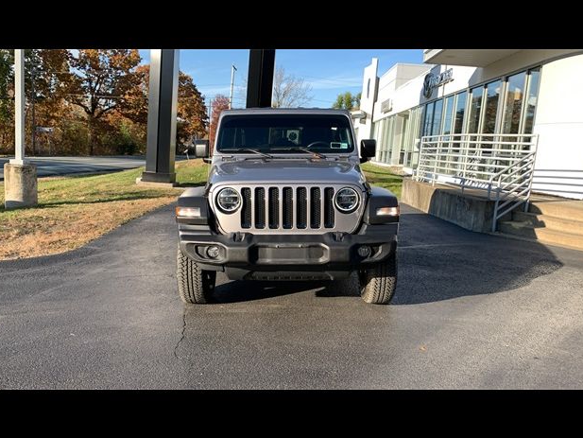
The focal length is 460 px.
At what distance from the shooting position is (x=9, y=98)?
42.3 m

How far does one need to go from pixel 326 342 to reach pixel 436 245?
4.50 meters

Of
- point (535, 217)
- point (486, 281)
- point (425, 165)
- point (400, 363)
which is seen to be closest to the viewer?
point (400, 363)

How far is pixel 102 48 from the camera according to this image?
376 cm

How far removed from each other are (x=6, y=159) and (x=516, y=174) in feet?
110

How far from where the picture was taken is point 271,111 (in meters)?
5.62

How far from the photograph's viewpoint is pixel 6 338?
385 cm

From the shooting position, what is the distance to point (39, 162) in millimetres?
30033

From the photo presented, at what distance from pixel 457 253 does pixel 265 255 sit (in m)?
4.38

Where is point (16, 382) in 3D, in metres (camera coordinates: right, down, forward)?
(-1.90, 1.13, 3.15)

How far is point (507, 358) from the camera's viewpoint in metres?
3.71

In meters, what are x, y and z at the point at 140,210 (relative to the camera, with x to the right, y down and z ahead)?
(-3.43, -0.19, 10.36)

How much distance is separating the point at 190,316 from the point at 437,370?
2312 mm

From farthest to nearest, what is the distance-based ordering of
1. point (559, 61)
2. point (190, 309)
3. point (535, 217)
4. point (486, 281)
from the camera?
point (559, 61) → point (535, 217) → point (486, 281) → point (190, 309)

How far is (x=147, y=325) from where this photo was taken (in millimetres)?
4181

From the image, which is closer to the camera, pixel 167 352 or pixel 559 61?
pixel 167 352

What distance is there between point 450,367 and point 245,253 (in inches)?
74.1

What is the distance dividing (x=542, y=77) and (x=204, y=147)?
9.71 metres

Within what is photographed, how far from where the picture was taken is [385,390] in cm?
319

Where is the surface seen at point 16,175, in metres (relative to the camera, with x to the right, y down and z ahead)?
(-6.13, -0.97, 10.18)

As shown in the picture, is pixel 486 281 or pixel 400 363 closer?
pixel 400 363

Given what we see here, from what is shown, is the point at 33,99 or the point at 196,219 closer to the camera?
the point at 196,219

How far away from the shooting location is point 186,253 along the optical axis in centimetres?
415
